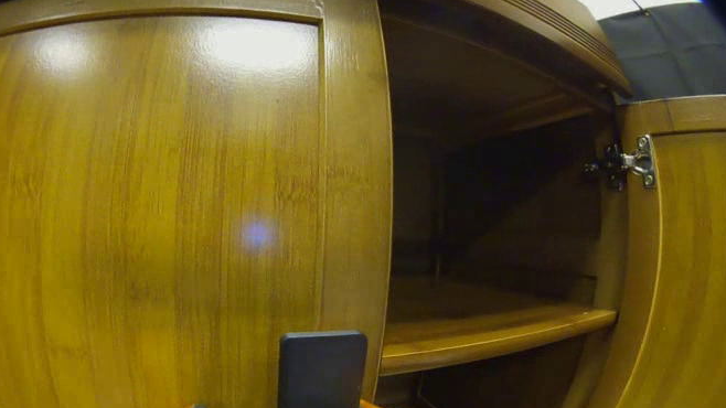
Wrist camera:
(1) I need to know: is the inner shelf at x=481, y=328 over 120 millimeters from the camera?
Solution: Yes
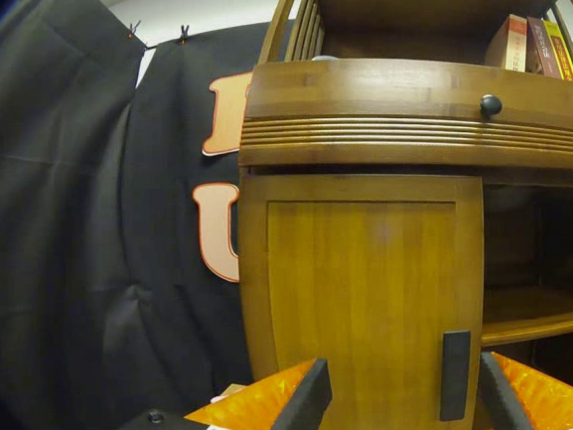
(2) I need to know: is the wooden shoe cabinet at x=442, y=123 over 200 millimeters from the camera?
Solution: Yes
